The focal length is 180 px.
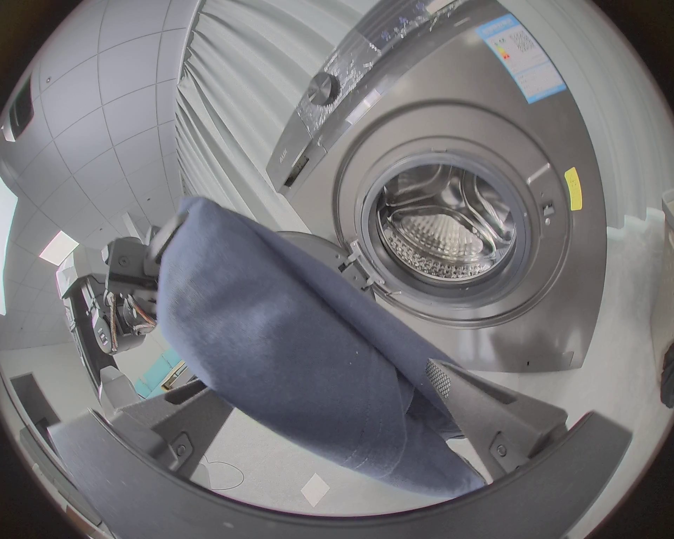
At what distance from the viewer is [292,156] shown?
357mm

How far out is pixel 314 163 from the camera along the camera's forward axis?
1.138ft

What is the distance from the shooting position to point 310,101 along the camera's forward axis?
0.257 meters

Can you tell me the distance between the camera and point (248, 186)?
1.317 meters

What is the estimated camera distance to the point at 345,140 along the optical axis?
279 mm

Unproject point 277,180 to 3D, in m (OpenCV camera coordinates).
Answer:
(-0.157, -0.230, 0.435)

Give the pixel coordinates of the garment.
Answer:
(282,330)

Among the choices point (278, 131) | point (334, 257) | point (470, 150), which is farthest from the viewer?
point (278, 131)

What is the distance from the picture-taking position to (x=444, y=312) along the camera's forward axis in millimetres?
392

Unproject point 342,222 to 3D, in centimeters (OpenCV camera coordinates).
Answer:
(1.0, -11.0, 42.9)

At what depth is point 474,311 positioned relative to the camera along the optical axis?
1.097 ft

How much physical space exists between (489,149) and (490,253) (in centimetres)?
45.5

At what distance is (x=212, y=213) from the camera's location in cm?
10.5

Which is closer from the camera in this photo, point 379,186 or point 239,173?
point 379,186

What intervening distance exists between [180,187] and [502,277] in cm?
429.1

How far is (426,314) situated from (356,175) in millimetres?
369

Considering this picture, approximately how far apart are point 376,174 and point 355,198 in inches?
2.90

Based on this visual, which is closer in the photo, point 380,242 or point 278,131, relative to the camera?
point 380,242
